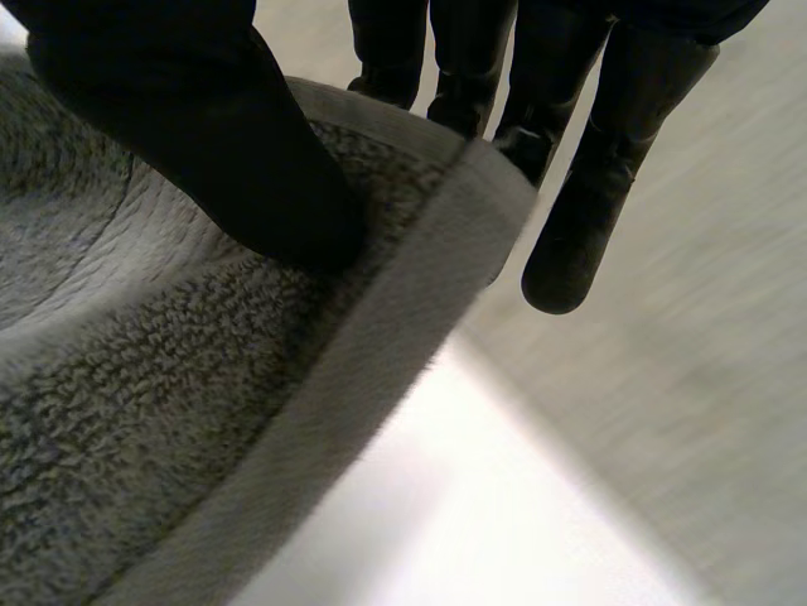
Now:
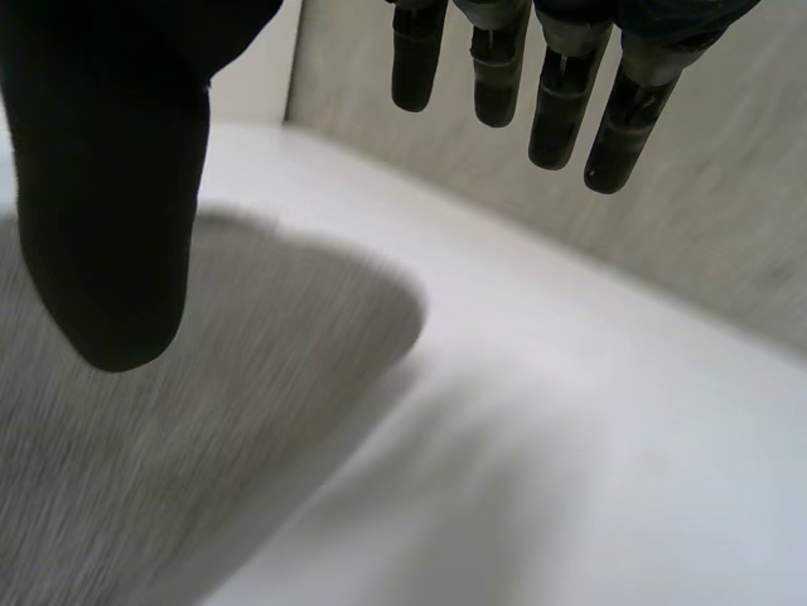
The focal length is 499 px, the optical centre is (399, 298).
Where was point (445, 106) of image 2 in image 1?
[288, 60]
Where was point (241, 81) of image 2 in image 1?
out of view
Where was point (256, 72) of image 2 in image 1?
out of view
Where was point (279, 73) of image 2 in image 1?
out of view
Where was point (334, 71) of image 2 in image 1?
out of view
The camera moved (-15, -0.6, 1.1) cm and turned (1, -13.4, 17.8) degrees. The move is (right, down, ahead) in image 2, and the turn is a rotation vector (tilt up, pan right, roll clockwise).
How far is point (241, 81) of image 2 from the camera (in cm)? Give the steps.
Match in image 1: out of view, so can't triangulate
Depth by eye ≈ 81.4 cm
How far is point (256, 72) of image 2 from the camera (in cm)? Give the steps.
Match in image 1: out of view, so can't triangulate
Depth by eye ≈ 82.5 cm
